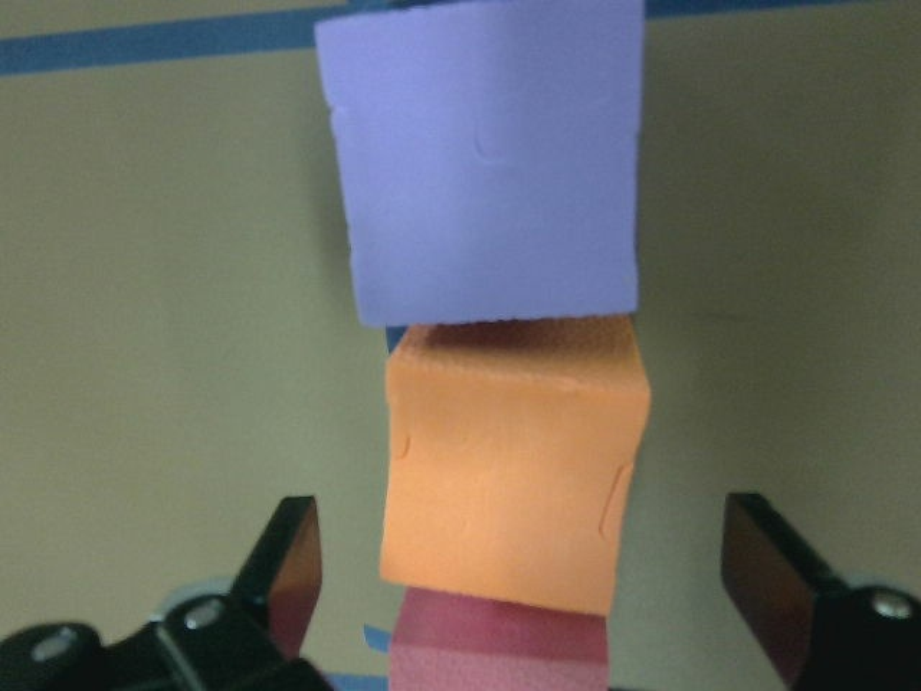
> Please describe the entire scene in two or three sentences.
Three coloured blocks are arranged in a line down the middle of the view, with purple at the top, orange in the centre and red at the bottom, where it is partly cut off. Behind them is a plain beige surface with strips of blue tape. Two dark gripper fingers are visible at the lower left and lower right.
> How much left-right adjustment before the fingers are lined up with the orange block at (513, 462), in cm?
The side offset from the fingertips to the orange block at (513, 462) works out to 0.2 cm to the left.
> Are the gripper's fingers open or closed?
The gripper's fingers are open.
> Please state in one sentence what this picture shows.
The picture shows a purple, an orange and a red block arranged in a line between the fingers of a gripper, above a beige surface marked with blue tape.
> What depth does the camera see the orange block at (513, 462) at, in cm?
The range from the camera to the orange block at (513, 462) is 15.6 cm.
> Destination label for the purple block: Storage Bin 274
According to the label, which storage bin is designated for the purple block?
Storage Bin 274
